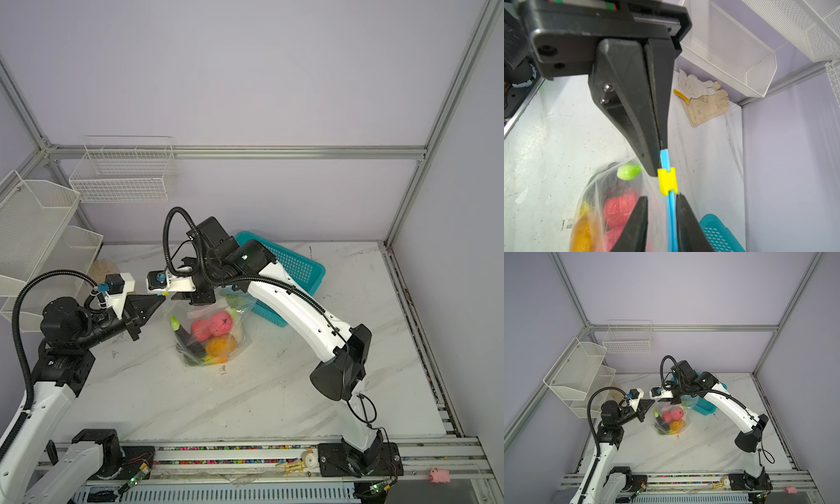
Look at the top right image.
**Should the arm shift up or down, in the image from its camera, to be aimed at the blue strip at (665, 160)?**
up

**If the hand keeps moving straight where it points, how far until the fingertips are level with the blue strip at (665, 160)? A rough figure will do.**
~1 centimeter

